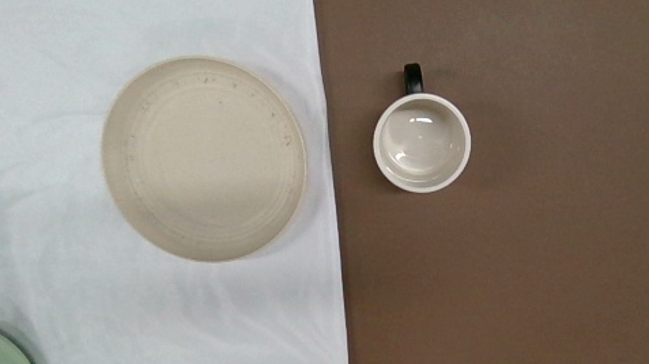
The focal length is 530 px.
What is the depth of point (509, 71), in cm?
57.4
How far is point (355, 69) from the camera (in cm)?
57.7
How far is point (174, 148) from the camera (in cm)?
59.4
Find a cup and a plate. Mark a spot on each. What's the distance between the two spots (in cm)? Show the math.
Cup: at (422, 143), depth ≈ 58.8 cm
Plate: at (204, 150), depth ≈ 59.5 cm
Offset in the image plane ≈ 24.6 cm
Depth offset = 59.5 − 58.8 = 0.7 cm
Distance = √(offset in the image plane² + depth offset²) = √(24.6² + 0.7²) = 24.6 cm
